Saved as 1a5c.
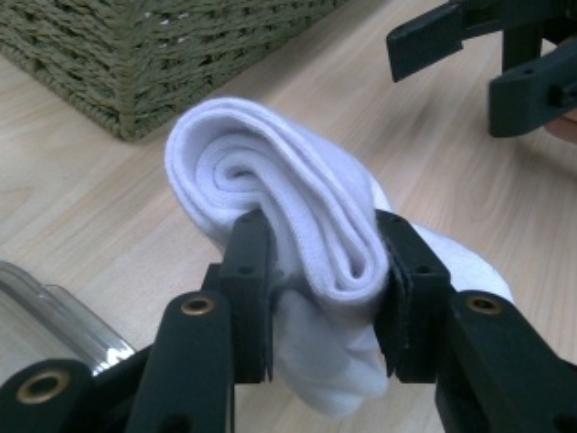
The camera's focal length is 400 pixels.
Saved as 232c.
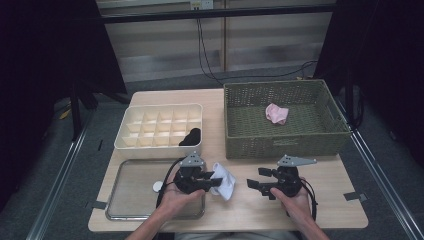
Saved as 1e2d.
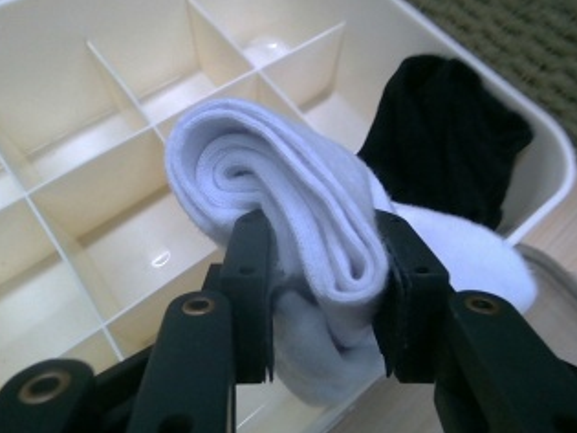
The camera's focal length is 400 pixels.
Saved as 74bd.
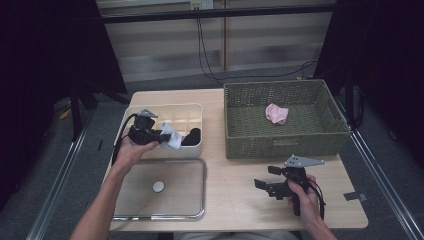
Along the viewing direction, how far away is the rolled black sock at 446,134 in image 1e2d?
15.4 centimeters
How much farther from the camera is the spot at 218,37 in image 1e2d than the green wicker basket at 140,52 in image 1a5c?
5.0 centimeters
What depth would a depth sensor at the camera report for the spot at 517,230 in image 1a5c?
22.4 centimeters
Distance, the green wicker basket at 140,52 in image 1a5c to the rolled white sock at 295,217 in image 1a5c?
10.7 centimeters
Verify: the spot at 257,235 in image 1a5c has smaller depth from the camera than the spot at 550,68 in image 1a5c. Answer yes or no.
yes
